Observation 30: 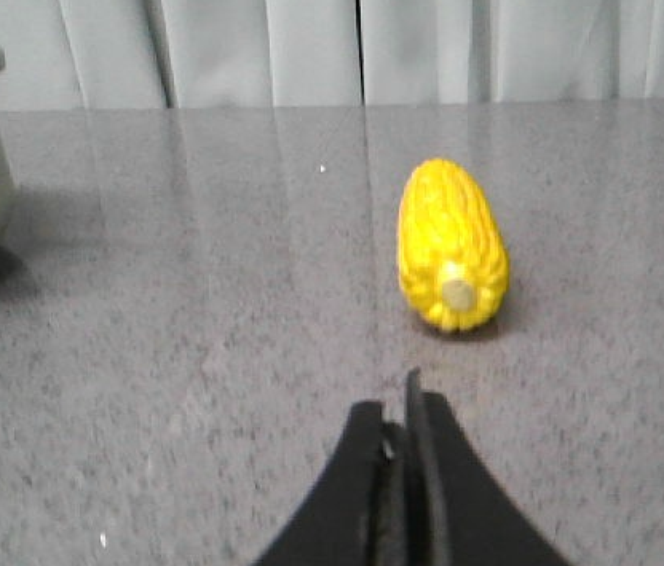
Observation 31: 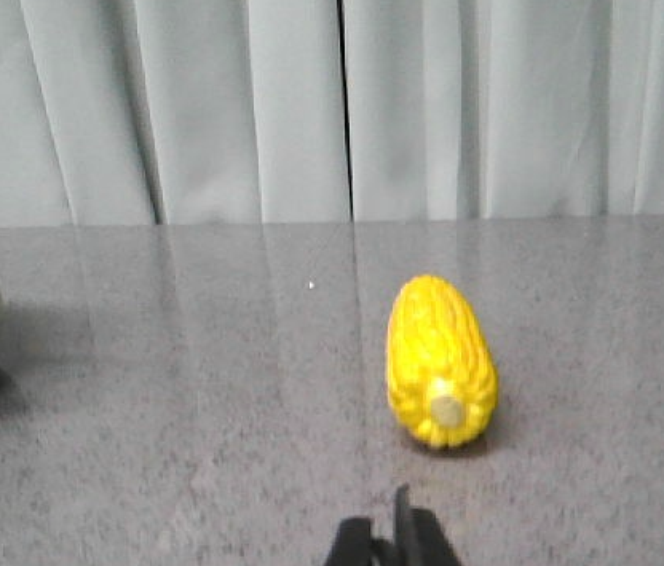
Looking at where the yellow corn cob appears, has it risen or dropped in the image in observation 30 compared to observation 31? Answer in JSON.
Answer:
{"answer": "risen"}
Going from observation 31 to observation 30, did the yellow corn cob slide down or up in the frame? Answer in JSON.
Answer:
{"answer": "up"}
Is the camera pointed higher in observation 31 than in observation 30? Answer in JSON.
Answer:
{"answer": "yes"}
